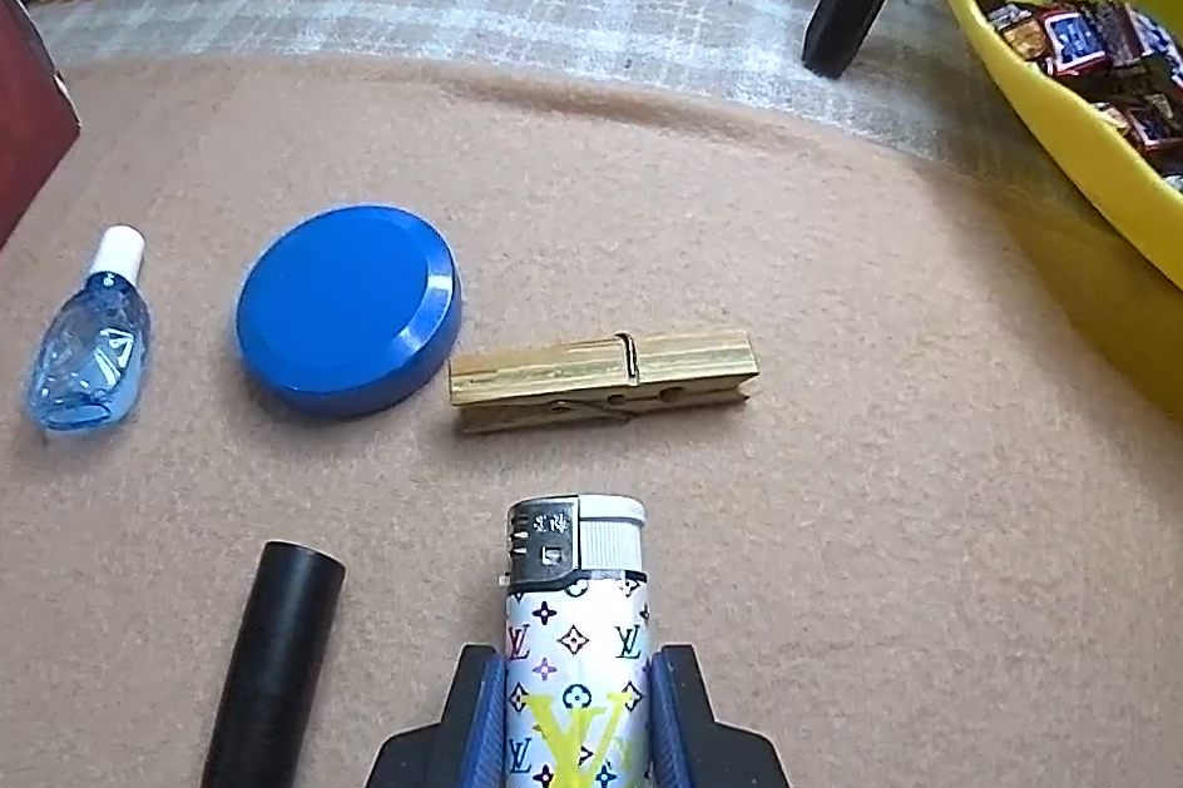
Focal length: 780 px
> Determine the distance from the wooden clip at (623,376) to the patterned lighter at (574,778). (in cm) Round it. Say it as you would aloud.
eight centimetres
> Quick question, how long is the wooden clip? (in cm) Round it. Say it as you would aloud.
six centimetres
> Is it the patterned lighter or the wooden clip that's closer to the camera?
the patterned lighter
